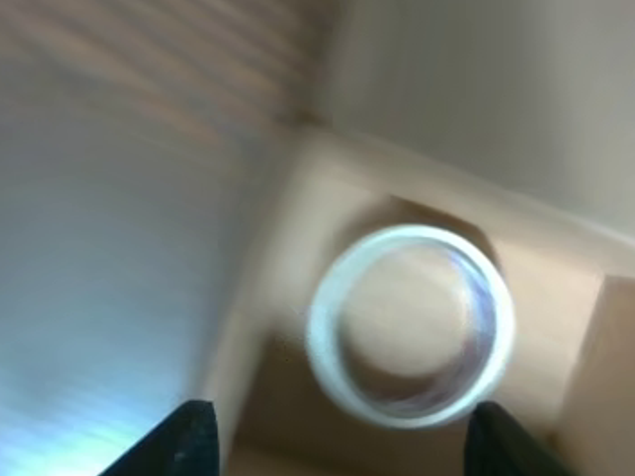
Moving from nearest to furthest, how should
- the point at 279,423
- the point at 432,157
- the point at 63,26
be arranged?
the point at 432,157, the point at 63,26, the point at 279,423

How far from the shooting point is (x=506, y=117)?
0.183m

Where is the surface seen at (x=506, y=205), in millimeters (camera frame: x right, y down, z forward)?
(65, -11, 199)

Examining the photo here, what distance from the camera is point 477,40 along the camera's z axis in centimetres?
18.3

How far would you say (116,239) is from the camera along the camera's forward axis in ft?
0.838

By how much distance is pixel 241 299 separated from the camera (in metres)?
0.267

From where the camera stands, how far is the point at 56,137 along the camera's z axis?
24.8cm

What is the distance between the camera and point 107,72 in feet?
0.817

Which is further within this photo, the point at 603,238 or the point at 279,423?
the point at 279,423

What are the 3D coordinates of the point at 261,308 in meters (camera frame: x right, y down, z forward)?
(-0.025, 0.032, 0.269)

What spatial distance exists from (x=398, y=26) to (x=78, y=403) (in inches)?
8.05

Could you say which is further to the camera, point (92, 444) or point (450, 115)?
point (92, 444)

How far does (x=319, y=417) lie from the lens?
0.275m

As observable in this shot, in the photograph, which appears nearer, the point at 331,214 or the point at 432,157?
the point at 432,157

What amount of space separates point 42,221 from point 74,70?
65mm

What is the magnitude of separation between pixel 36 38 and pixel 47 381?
0.145 metres

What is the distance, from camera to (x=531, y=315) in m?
0.294

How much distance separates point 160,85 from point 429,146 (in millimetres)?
134

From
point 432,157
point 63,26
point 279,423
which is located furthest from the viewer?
point 279,423

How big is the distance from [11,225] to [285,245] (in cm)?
11.5

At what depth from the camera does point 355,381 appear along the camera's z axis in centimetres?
27.7

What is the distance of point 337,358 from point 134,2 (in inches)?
7.14

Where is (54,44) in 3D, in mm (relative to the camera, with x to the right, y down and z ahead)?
(-109, -81, 245)
